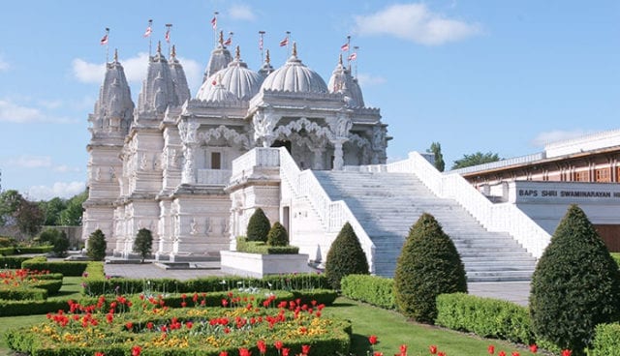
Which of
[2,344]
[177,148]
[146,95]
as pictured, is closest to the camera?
[2,344]

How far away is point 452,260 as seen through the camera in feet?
46.3

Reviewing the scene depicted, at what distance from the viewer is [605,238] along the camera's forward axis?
27.3 m

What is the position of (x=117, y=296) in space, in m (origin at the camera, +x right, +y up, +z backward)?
(-4.30, -2.65, -15.60)

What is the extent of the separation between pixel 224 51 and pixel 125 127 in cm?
1358

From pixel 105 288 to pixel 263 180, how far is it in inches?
602

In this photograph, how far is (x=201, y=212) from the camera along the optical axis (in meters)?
40.9

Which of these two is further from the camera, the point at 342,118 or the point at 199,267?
the point at 342,118

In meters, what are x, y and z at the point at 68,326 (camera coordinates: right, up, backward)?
(-4.00, -2.46, -11.55)

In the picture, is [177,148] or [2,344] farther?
[177,148]

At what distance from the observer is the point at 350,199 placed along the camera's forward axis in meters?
27.8

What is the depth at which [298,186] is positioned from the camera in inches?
1203

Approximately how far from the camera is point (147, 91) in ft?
190

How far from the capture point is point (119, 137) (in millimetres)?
65000

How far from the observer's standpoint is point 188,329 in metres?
11.5

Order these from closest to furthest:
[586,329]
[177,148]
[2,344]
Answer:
1. [586,329]
2. [2,344]
3. [177,148]

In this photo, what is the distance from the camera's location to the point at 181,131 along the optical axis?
136 feet

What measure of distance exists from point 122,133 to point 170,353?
5872 cm

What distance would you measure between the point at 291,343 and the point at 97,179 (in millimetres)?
56831

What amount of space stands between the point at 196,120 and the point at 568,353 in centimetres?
3589

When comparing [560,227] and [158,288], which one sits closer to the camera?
[560,227]

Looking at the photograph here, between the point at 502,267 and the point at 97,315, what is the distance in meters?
14.4

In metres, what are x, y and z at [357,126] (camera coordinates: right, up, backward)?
(3.21, 3.46, -46.69)
